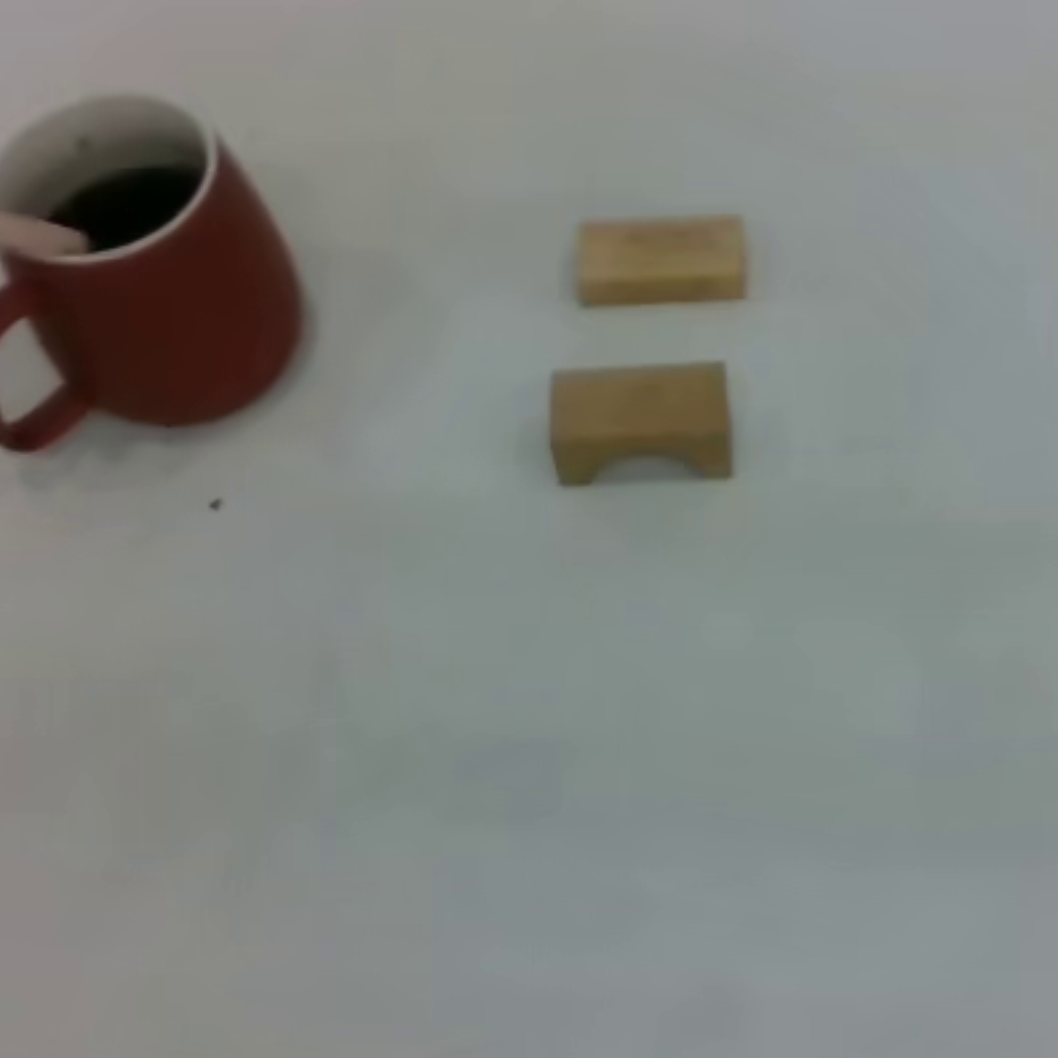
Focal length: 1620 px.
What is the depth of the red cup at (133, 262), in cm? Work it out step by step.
Actual size ≈ 9.7 cm
Edge pixels: (6, 283), (283, 239)
Size in pixels = √((283 - 6)² + (283 - 239)²) = 280 px
Depth = focal length · actual size / size in pixels = 1620 · 9.7 / 280 = 56.1 cm
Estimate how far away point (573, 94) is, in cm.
67.4
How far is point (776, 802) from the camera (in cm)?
51.6
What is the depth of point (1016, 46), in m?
0.672
